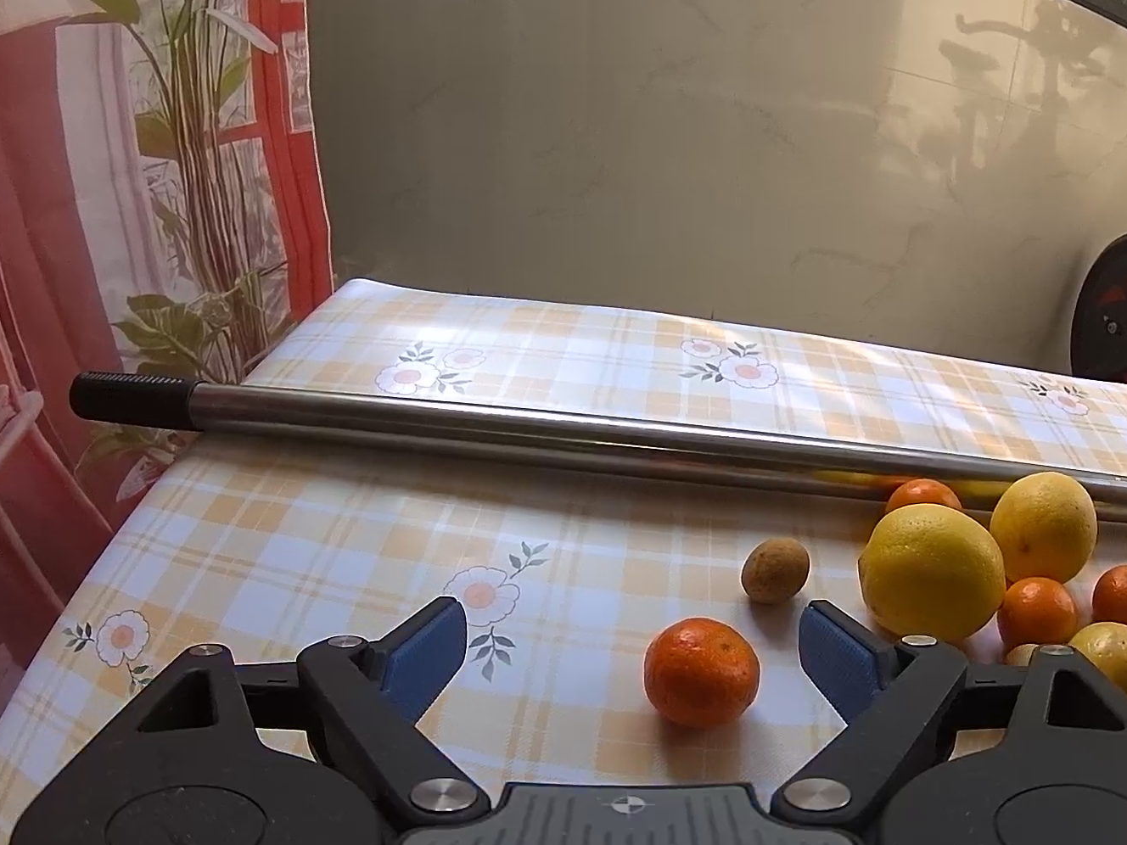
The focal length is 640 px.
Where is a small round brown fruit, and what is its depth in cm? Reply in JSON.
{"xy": [776, 567], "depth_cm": 24.7}
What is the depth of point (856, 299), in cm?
141.6
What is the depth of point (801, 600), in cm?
25.9
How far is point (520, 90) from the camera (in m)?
1.193
